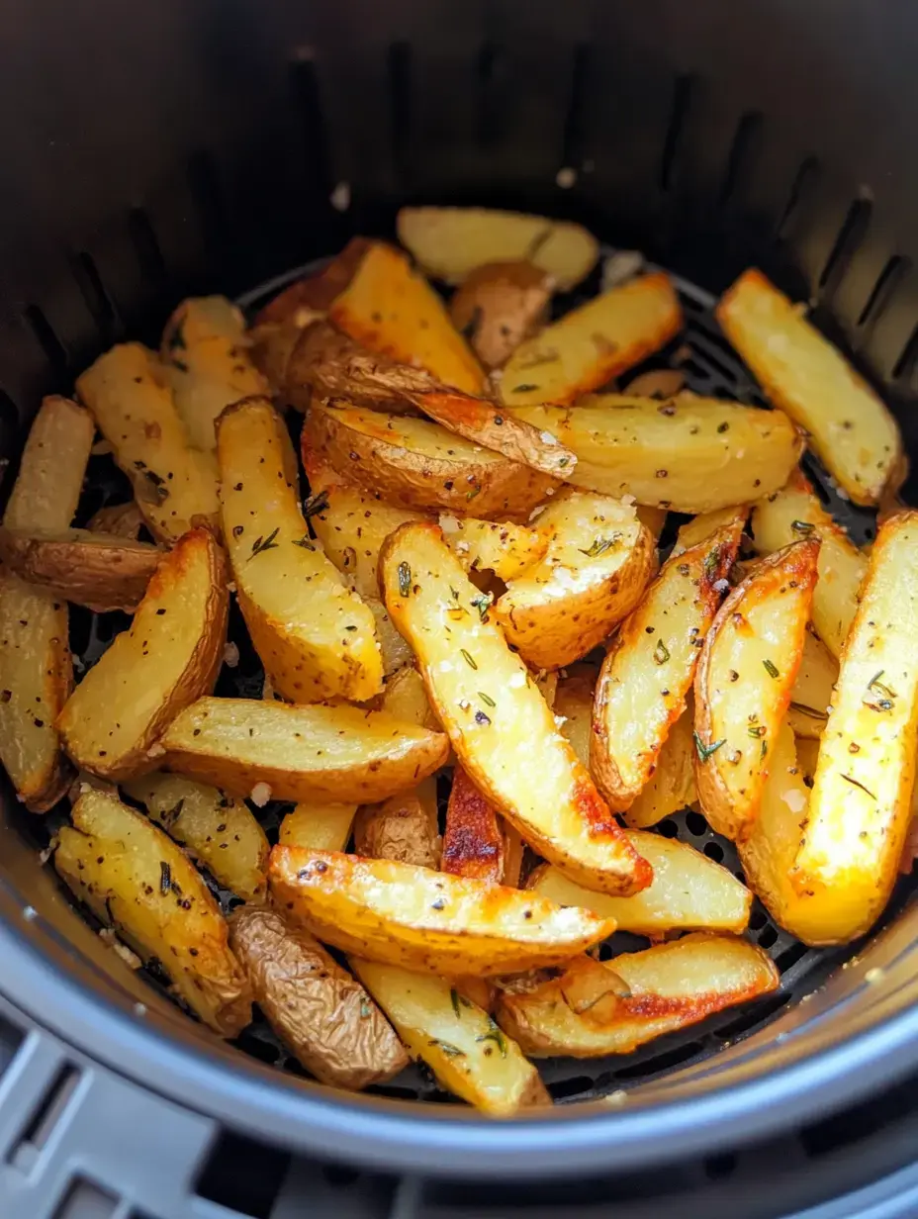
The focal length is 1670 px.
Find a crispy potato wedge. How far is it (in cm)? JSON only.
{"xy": [502, 714], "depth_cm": 31.2}
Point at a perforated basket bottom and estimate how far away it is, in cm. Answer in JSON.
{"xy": [687, 828], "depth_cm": 35.2}
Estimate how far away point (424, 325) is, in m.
0.380
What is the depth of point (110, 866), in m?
0.314
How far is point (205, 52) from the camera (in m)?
0.369
